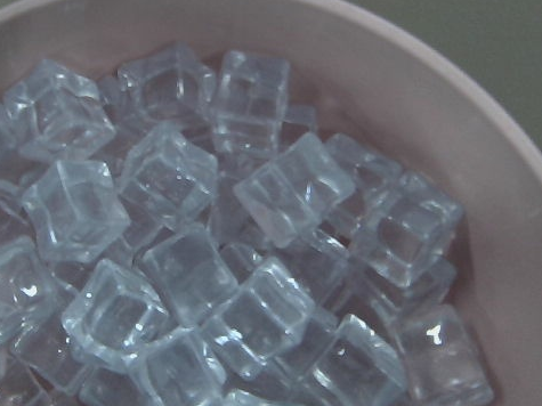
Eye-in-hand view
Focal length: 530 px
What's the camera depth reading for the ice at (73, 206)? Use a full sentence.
In this image, the depth of the ice at (73, 206) is roughly 6.2 inches.

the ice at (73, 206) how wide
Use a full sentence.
The ice at (73, 206) has a width of 1.0 inches.

